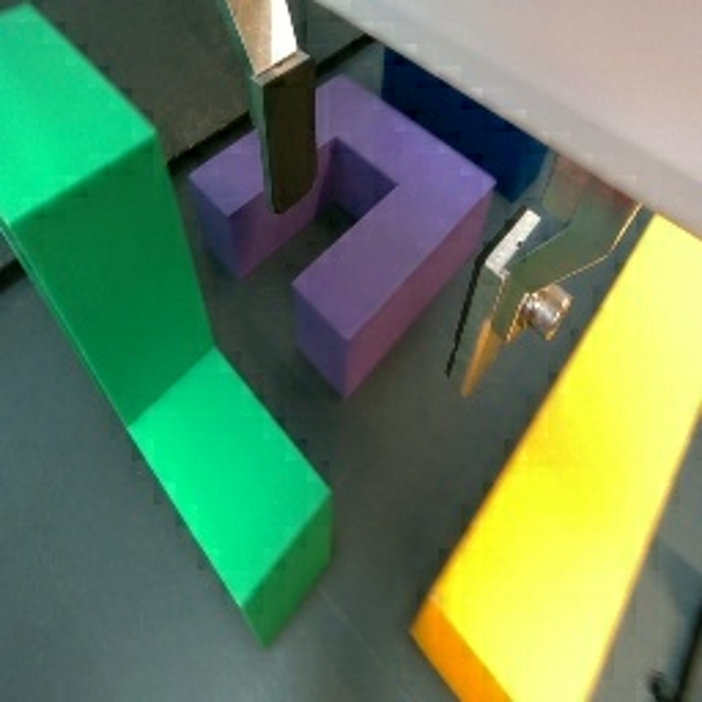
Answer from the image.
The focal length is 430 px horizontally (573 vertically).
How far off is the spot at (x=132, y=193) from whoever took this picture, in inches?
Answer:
3.5 in
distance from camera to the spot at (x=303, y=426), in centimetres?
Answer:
17.1 cm
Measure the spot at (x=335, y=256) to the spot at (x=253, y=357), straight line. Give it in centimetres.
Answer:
4.9 cm
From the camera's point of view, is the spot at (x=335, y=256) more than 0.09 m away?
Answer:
Yes
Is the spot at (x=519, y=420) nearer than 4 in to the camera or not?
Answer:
No
